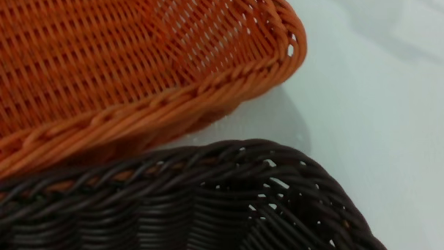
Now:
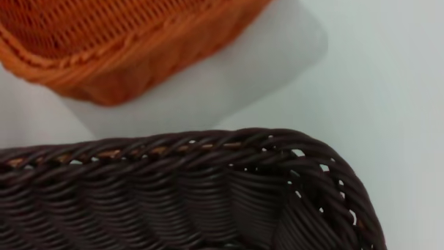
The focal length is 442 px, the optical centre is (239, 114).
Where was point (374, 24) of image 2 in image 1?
[366, 134]
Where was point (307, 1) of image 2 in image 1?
[293, 92]
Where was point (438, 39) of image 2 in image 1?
[438, 166]
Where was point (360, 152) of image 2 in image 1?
out of view
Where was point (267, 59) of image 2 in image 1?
hidden
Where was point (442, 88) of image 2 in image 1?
[440, 230]
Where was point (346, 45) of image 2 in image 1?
[332, 155]
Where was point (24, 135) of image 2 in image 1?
out of view
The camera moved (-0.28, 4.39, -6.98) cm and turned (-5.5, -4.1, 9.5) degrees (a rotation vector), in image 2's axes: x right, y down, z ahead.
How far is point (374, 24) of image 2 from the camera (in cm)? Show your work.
In image 1: (366, 134)
Lens distortion: small
Corrected for the turn = (366, 134) rotated by (5.5, 4.1, -9.5) degrees = (399, 67)
Parallax in y = 67 - 24 = 43 px
Pixels from centre = 67 - 114 = -47 px
Depth = (focal length * move down - pixels from centre * move ahead) / parallax = (442 * 4.39 - (-47) * (-6.98)) / 43 = (1940.38 - 328.06) / 43 = 1612.32 / 43 = 37.5 cm
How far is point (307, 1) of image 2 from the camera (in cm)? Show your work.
In image 1: (293, 92)
Lens distortion: small
Corrected for the turn = (293, 92) rotated by (5.5, 4.1, -9.5) degrees = (318, 37)
Parallax in y = 37 - 1 = 36 px
Pixels from centre = 37 - 114 = -77 px
Depth = (focal length * move down - pixels from centre * move ahead) / parallax = (442 * 4.39 - (-77) * (-6.98)) / 36 = (1940.38 - 537.46) / 36 = 1402.92 / 36 = 39.0 cm
